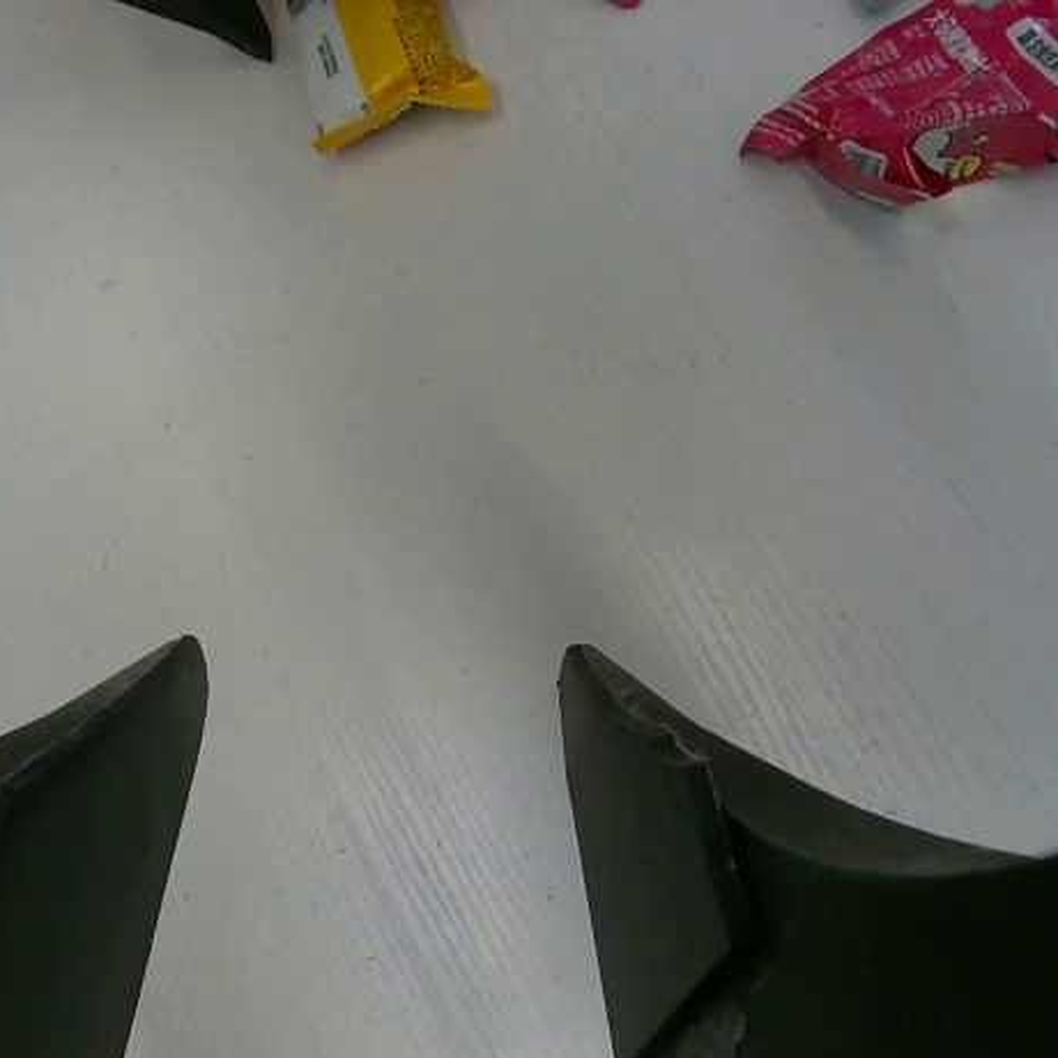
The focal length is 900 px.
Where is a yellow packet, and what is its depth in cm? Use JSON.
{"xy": [380, 58], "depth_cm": 31.1}
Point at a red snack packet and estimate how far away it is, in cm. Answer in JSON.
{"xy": [974, 90], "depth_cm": 25.0}
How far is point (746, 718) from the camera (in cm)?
27.1
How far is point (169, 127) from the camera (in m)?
0.359
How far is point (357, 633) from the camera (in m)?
0.308
